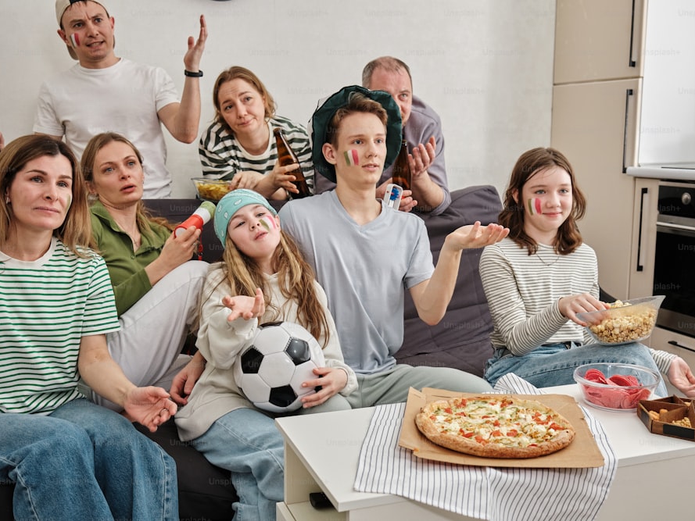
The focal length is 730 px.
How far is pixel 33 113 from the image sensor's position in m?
2.99

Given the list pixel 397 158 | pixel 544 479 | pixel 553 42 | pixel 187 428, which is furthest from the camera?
pixel 553 42

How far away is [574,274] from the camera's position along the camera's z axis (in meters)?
2.20

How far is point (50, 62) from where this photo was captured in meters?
2.96

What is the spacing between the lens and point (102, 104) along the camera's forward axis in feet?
9.24

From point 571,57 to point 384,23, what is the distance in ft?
3.35

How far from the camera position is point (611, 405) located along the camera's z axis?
1561 mm

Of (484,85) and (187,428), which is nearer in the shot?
(187,428)

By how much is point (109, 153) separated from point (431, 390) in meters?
1.21

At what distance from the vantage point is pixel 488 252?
7.18 feet

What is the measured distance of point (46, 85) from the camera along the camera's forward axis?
9.38 feet

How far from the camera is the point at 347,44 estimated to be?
11.3ft

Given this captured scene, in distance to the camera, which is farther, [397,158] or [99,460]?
[397,158]

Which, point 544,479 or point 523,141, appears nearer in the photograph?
point 544,479

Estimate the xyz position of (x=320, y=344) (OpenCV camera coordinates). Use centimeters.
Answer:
(-7, 22, 191)

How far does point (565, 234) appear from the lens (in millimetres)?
2229

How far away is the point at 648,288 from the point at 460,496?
240 cm

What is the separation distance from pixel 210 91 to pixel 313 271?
58.2 inches

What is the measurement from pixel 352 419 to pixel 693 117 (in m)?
2.73

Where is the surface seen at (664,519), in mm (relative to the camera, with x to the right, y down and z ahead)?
(608, 497, 1394)

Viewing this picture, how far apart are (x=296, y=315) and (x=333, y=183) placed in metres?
0.75

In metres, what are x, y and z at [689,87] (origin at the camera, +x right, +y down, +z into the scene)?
(1.59, -0.81, 3.39)

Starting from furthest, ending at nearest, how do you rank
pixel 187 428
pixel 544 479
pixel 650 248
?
pixel 650 248 → pixel 187 428 → pixel 544 479
